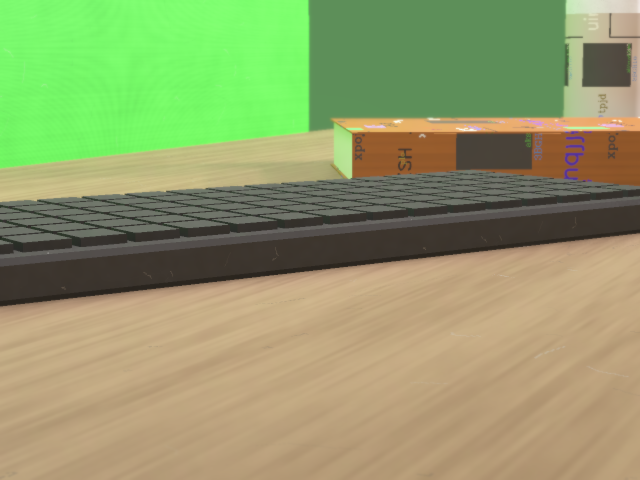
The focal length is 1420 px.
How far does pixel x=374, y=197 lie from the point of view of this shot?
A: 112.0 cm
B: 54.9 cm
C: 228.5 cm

B

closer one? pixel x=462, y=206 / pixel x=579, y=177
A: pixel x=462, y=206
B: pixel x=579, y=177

A

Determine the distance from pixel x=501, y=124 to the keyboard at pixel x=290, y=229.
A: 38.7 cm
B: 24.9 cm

A

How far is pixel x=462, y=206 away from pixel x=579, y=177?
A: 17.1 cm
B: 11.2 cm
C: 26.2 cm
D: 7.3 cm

C

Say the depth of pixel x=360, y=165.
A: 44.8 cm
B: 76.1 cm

B

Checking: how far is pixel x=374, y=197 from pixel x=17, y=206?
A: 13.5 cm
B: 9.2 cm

A

